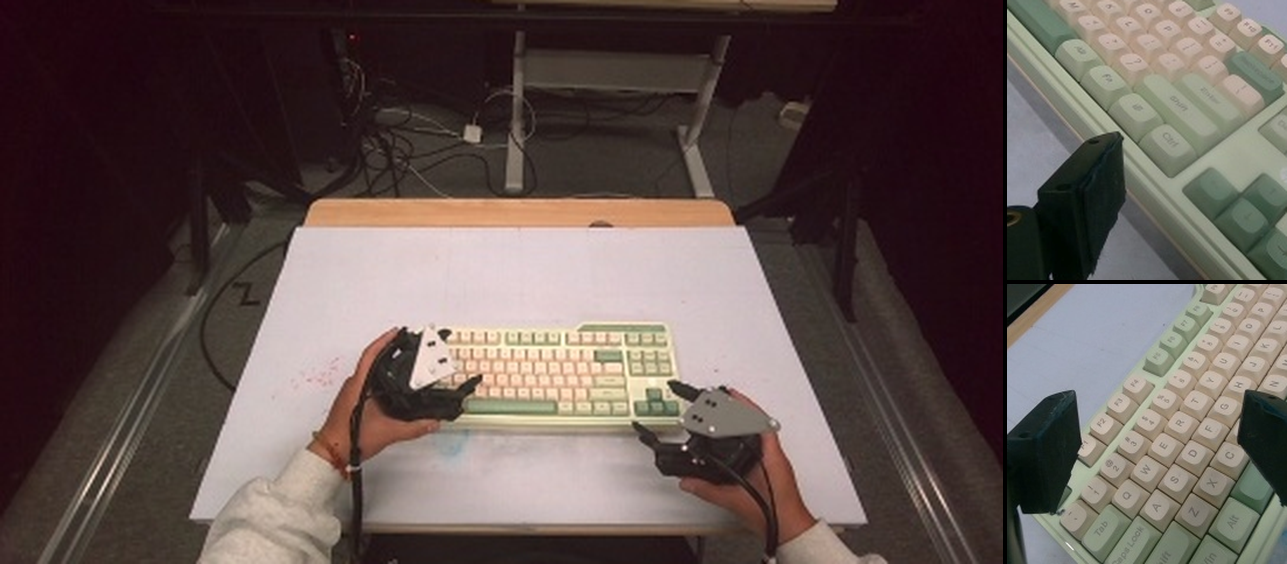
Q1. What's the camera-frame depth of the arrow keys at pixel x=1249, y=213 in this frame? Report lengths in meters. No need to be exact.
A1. Approximately 0.13 metres

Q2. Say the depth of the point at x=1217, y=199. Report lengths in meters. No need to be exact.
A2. Approximately 0.13 metres

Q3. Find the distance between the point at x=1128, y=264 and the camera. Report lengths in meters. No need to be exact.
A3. Approximately 0.14 metres

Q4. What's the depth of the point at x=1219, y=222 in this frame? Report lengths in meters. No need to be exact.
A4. Approximately 0.13 metres

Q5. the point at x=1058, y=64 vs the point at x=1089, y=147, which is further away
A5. The point at x=1058, y=64

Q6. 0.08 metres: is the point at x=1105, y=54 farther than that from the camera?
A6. Yes

